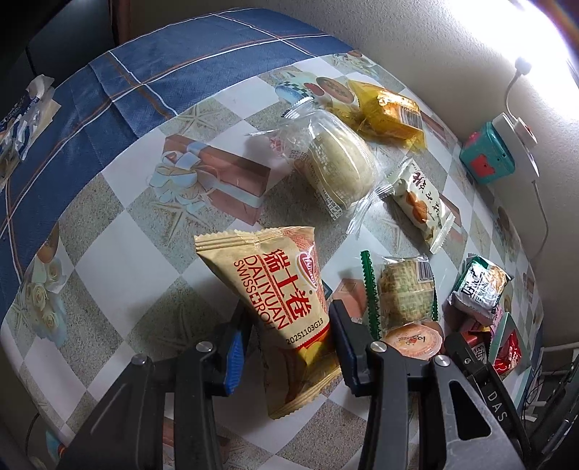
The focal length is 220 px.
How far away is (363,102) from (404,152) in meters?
0.078

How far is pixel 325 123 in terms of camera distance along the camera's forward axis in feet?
0.454

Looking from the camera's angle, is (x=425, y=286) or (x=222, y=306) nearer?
(x=222, y=306)

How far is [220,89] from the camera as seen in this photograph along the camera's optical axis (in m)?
0.173

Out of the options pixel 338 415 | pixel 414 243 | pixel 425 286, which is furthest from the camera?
pixel 414 243

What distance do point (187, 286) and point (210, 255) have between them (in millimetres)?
50

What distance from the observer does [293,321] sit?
91 millimetres

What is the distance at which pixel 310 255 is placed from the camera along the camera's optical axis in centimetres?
10.5

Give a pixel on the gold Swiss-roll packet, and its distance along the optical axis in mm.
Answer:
(279, 288), 94 mm

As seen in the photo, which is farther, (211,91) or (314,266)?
(211,91)

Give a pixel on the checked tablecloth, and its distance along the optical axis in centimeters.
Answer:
(119, 260), 11.8 centimeters

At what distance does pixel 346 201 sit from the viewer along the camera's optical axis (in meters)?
0.138

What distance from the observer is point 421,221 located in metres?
0.176

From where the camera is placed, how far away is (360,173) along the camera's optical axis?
0.449 feet

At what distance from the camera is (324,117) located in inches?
5.51

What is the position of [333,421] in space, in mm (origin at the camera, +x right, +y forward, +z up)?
(34, 128, -130)

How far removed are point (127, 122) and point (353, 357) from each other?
0.794ft

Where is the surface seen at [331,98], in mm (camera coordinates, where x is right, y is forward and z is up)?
(49, 208, 171)

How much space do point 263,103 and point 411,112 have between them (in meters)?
0.162
